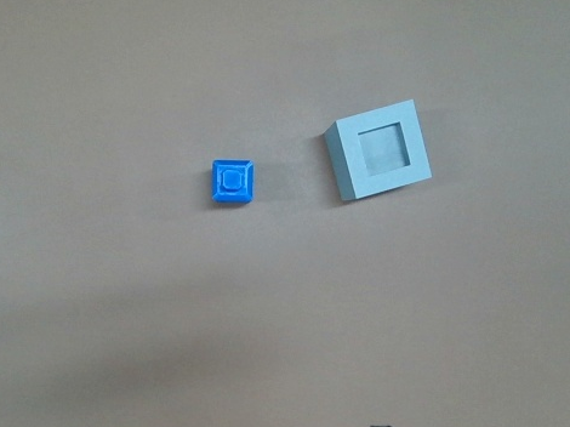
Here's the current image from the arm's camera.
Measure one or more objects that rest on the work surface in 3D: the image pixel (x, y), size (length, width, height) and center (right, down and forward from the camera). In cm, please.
- light blue square block: [378, 151], [9.9, 8.9, 8.0], [10.4, -6.9, 57.8] cm

